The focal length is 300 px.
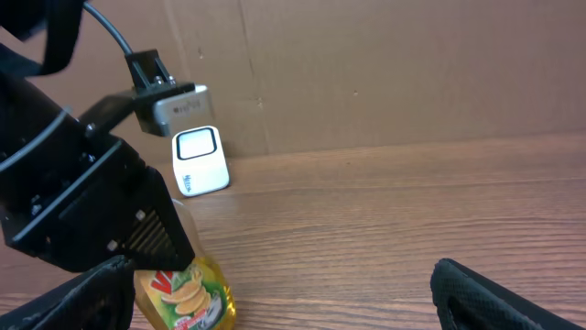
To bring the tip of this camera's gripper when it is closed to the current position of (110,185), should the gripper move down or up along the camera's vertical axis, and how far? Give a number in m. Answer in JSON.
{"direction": "up", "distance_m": 0.023}

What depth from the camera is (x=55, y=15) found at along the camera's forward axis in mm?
138

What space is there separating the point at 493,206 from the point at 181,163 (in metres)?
0.479

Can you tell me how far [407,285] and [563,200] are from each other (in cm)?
25.9

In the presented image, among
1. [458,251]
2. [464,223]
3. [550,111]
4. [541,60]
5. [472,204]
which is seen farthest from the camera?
[550,111]

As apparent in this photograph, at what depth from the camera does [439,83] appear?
0.543 metres

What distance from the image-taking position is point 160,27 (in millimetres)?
575

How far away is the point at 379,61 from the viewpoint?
0.542 m

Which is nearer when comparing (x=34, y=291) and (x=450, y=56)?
(x=34, y=291)

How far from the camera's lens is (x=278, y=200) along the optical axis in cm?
48.0

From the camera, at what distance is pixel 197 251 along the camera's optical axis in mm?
229

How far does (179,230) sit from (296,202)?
11.12 inches

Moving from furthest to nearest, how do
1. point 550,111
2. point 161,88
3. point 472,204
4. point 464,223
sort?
point 550,111, point 472,204, point 464,223, point 161,88

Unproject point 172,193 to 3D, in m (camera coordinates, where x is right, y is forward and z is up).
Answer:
(-0.221, 0.556, -0.056)

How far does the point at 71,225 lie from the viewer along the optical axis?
0.146m

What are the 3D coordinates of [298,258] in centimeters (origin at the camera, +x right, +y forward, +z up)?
(0.9, 35.8, -11.3)

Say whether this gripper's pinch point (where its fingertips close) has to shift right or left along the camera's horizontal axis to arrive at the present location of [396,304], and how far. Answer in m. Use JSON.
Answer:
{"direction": "right", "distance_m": 0.101}

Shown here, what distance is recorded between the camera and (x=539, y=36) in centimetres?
48.8

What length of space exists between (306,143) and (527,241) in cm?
40.6

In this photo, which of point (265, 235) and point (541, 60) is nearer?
point (265, 235)

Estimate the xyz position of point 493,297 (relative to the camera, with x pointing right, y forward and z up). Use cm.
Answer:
(4.7, 6.8, -3.1)

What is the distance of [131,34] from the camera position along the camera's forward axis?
0.590m

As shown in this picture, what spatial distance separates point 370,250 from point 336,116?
1.040 feet

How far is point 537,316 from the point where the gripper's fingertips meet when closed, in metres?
0.062

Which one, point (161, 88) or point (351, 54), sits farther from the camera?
point (351, 54)

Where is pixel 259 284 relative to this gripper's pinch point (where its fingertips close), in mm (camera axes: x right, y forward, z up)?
(-34, 235, -100)

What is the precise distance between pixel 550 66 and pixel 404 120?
0.250 m
